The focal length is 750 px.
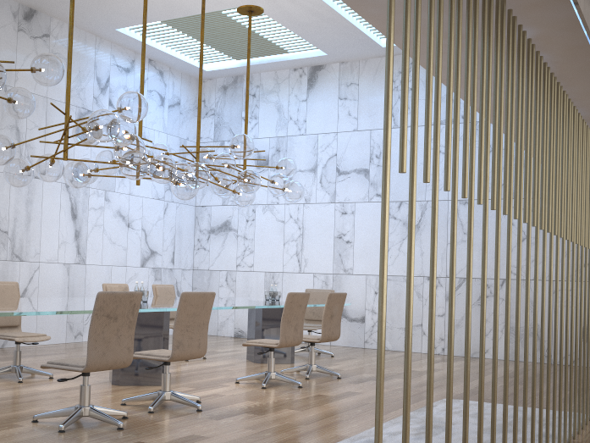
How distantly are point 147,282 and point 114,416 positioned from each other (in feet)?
25.2

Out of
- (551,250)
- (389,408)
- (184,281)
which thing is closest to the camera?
(551,250)

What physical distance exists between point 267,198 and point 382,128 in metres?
2.48

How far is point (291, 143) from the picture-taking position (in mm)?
13818

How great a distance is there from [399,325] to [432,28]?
407 inches

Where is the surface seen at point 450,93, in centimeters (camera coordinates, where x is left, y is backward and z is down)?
(-57, -281, -47)

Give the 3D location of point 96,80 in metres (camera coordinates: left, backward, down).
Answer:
(3.26, -12.22, -2.32)

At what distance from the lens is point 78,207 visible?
11814 millimetres

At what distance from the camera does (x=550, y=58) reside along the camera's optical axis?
4.65m

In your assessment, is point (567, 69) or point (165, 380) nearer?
point (567, 69)

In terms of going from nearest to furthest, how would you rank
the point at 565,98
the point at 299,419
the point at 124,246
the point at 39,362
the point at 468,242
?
the point at 468,242 < the point at 565,98 < the point at 299,419 < the point at 39,362 < the point at 124,246

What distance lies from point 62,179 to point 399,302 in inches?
230

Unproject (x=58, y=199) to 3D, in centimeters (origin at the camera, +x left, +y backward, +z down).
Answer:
(366, -1144, -34)

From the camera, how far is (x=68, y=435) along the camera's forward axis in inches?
197

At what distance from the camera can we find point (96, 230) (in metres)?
12.2

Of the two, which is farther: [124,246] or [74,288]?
[124,246]

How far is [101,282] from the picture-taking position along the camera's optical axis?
1226 centimetres

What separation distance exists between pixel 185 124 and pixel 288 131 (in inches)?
81.4

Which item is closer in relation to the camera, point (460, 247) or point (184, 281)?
point (460, 247)

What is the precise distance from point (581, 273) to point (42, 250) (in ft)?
26.0

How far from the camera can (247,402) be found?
22.0 ft

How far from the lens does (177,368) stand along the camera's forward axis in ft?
29.3

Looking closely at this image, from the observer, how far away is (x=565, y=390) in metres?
5.34
